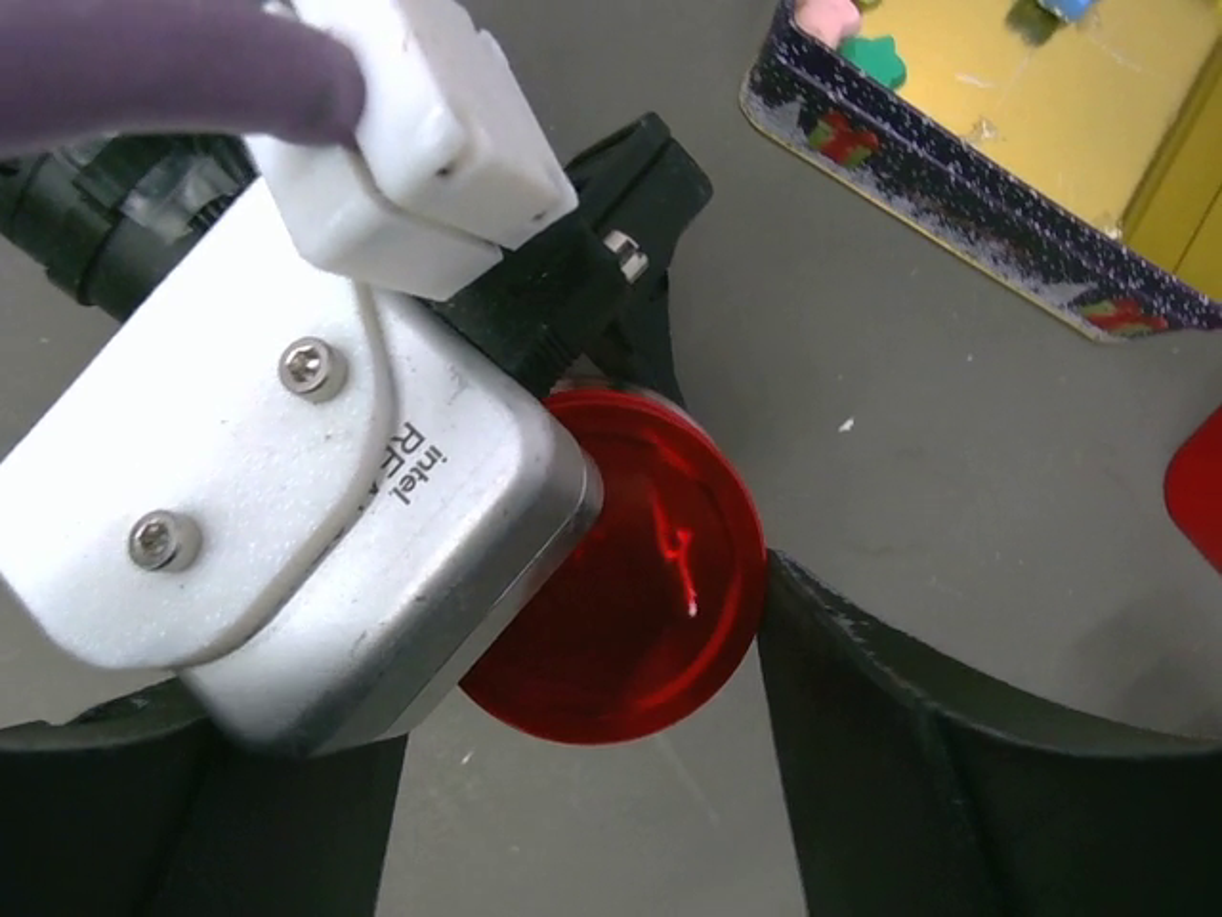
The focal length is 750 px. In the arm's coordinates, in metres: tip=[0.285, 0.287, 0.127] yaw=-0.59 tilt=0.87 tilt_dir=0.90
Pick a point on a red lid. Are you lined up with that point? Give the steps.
Red lid: pixel (642, 625)
Spot straight below the gripper: (592, 566)
Error right in the image ≈ 0.007 m
Error up in the image ≈ -0.007 m
Image right, in the arm's axes = (cos(yaw), sin(yaw)) = (cos(-0.59), sin(-0.59)) = (0.831, -0.556)
Image up, in the arm's axes = (-sin(yaw), cos(yaw)) = (0.556, 0.831)
Move = error right · image right + error up · image up = 0.007 · (0.831, -0.556) + (-0.007) · (0.556, 0.831) = (0.002, -0.010) m
New position = tip + move = (0.285, 0.287) + (0.002, -0.010) = (0.287, 0.277) m
Length of the move = √(0.002² + (-0.010)²) = 0.010 m
Lined up (within 0.02 m)? 0.010 < 0.02, so yes
